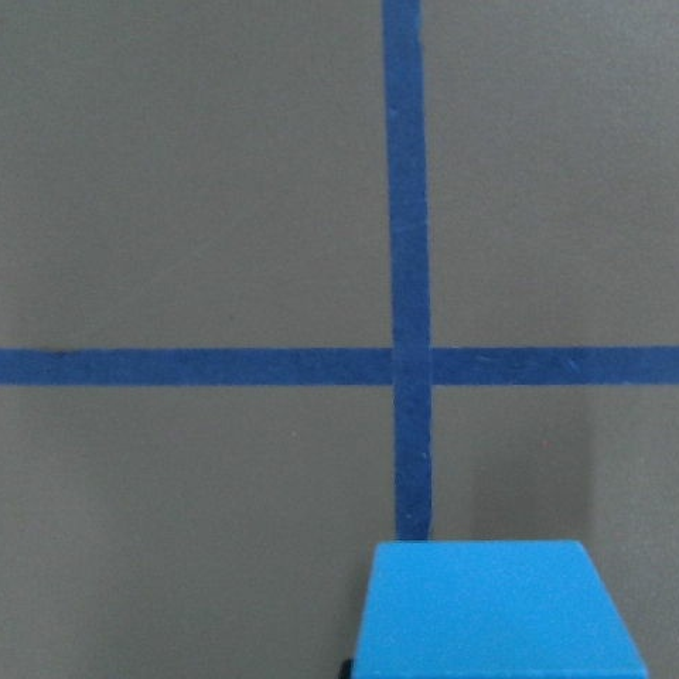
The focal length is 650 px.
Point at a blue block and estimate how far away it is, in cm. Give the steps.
Pixel: (454, 608)
Opposite edges: (365, 609), (614, 609)
Apparent size = 614 - 365 = 249 px
Actual size: about 4.6 cm
Distance = focal length * actual size / apparent size = 650 * 4.6 / 249 = 12.0 cm
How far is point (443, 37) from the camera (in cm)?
16.6
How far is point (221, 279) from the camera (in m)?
0.17
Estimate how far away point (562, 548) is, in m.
0.14
